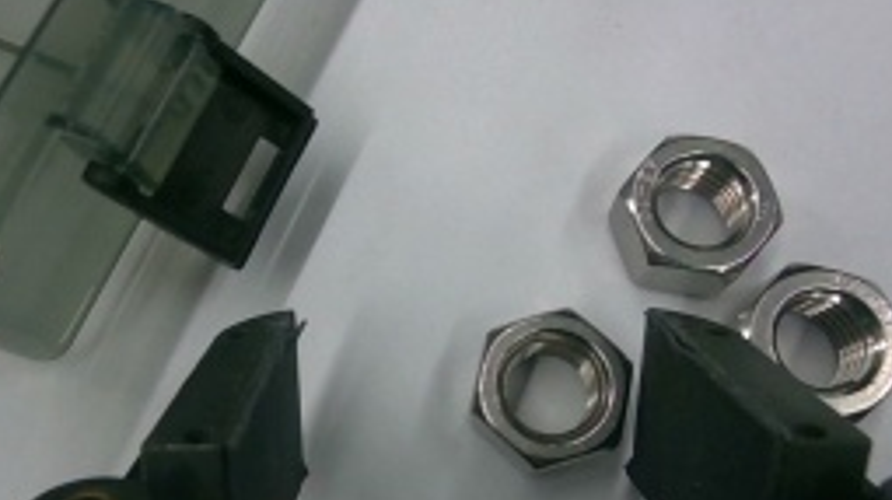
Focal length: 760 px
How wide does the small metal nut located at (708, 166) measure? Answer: 2.4 centimetres
